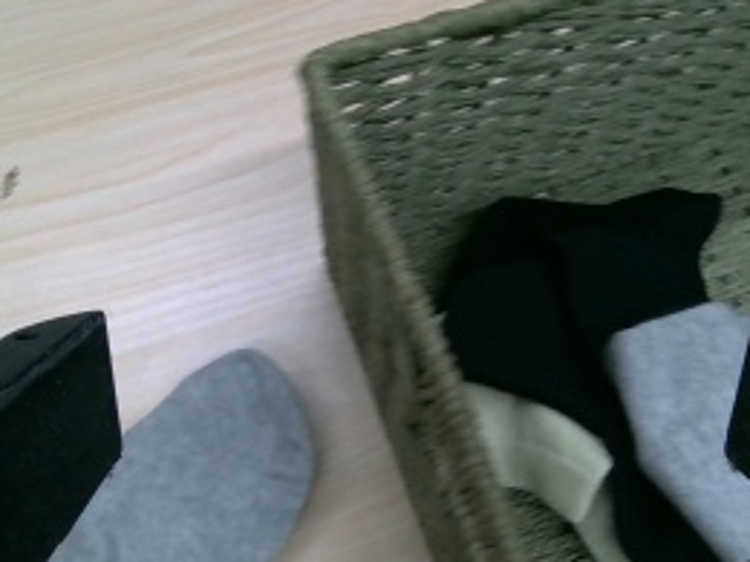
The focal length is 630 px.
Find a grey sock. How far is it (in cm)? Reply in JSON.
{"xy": [676, 358], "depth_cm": 20.0}
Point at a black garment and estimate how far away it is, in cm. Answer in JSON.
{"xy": [572, 269], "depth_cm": 22.7}
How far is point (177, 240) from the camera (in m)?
0.272
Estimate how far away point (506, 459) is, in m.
0.227
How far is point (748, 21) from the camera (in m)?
0.209
